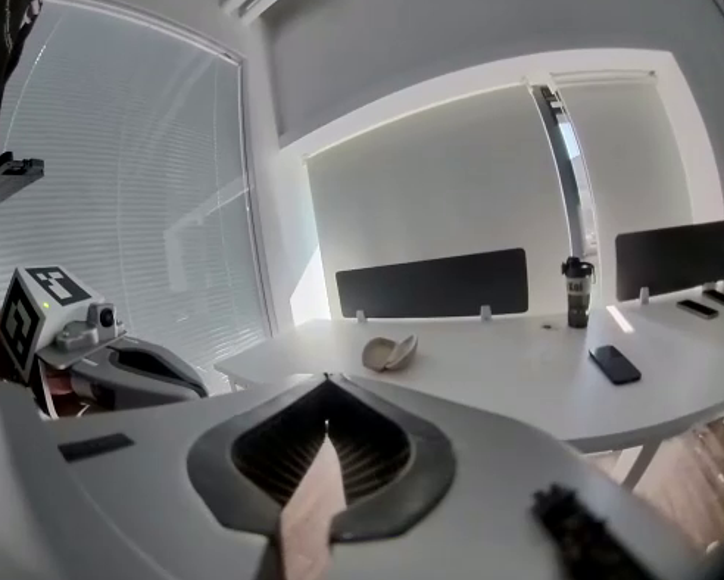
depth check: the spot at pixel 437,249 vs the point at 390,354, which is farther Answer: spot at pixel 437,249
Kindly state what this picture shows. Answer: The picture shows a wide-angle view from a gripper-mounted camera of a white office table holding a few small items, with a second marker-bearing device at the left.
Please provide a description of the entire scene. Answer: The view looks over a grey gripper device with a dark, ribbed opening toward a white table in a bright room with covered windows. On the table are a beige object that appears to be an open case or dish, a dark bottle, and a black phone-like object, with black divider panels along the far edge. At the left, another grey device bears black-and-white square markers in front of a glass panel with blinds.
